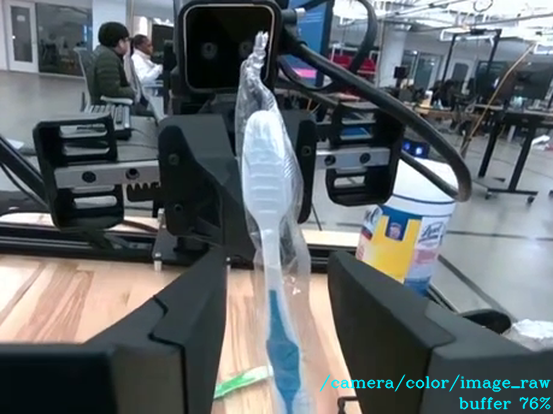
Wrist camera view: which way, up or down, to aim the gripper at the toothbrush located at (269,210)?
Up.

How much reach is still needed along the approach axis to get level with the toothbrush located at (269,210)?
6 mm forward.

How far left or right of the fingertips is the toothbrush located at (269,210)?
From here, 3 mm left.

